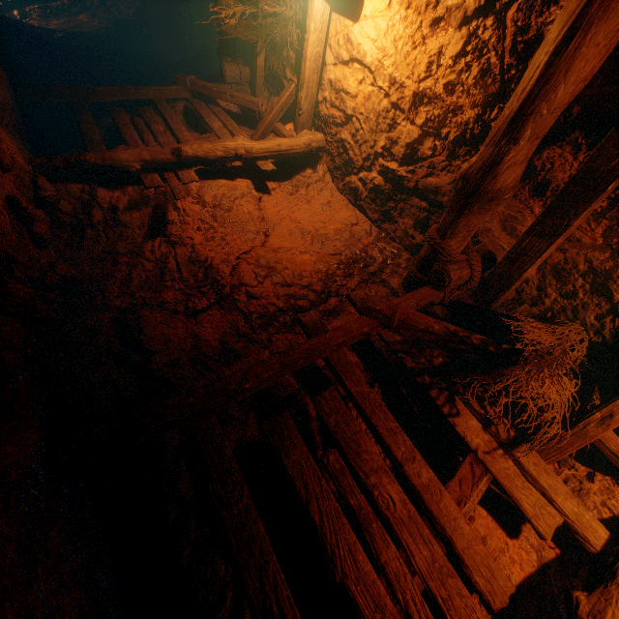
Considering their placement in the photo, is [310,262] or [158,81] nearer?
[310,262]

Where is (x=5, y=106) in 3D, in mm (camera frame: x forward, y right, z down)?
(4250, -4177, -2782)

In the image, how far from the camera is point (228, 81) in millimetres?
6441

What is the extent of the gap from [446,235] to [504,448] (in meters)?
2.07

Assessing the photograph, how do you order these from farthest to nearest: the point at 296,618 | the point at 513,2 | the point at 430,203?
the point at 430,203, the point at 513,2, the point at 296,618

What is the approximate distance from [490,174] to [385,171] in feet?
7.36

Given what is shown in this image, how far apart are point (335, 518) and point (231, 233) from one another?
149 inches

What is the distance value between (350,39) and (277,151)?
1.84 m

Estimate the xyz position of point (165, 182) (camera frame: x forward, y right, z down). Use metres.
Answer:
(4.67, -2.17, -1.92)

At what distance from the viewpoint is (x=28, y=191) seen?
11.6 ft

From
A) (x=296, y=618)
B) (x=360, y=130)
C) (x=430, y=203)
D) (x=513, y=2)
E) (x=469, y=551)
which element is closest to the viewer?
(x=296, y=618)

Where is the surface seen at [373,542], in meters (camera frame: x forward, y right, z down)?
(2.16, 0.45, 1.62)

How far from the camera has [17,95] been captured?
504 centimetres

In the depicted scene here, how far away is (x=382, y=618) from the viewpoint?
6.28 ft

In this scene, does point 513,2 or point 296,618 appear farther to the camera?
point 513,2

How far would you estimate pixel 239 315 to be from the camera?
143 inches

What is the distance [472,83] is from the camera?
3.14 meters

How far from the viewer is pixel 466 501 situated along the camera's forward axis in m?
2.48

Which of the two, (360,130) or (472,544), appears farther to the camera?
(360,130)

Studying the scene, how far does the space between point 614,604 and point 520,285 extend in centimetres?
274

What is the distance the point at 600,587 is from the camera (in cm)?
202

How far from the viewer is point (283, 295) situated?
3.92 m

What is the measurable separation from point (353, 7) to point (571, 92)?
359 cm
